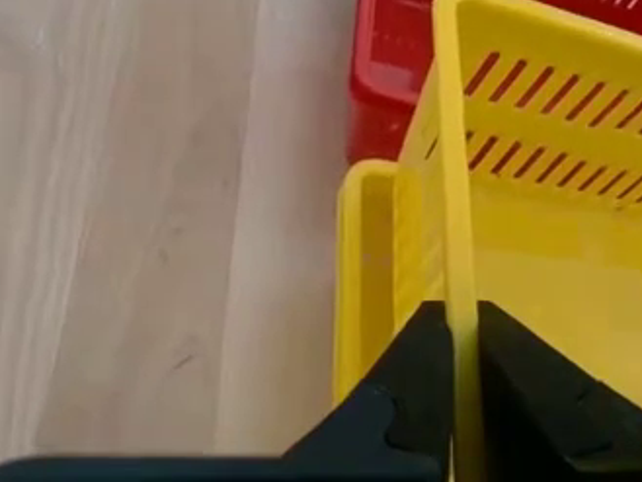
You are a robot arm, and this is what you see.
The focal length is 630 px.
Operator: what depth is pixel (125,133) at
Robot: It's 22.8 cm away.
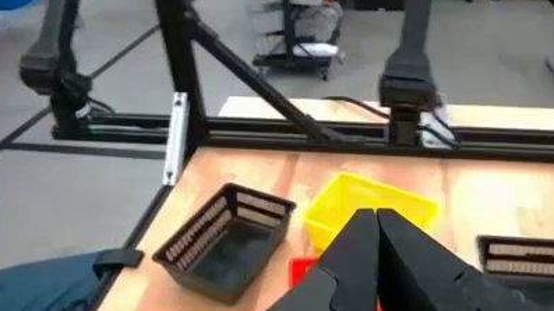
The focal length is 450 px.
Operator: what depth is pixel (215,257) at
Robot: It's 59.7 cm away.
